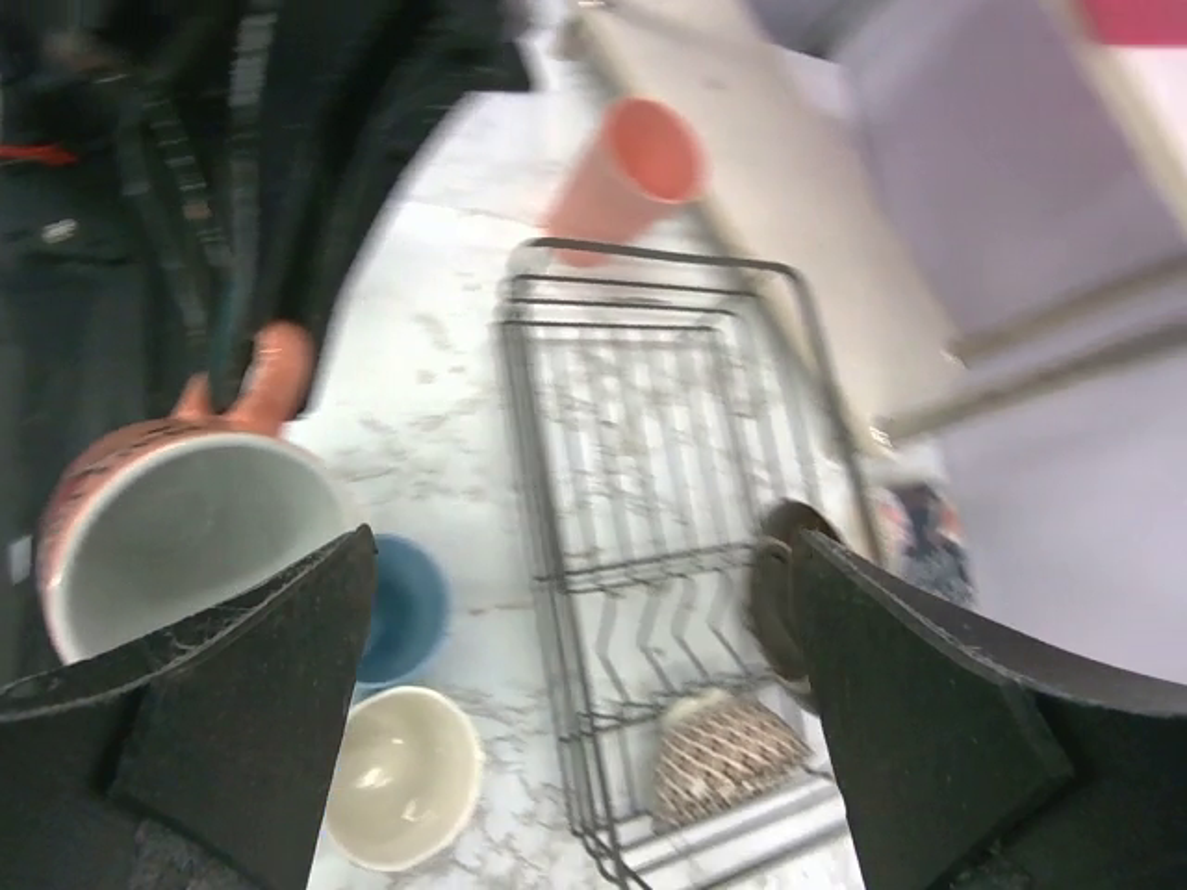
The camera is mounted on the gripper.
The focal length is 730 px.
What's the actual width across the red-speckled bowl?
Just about 9.2 centimetres.
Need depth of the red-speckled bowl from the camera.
43.3 centimetres or so.
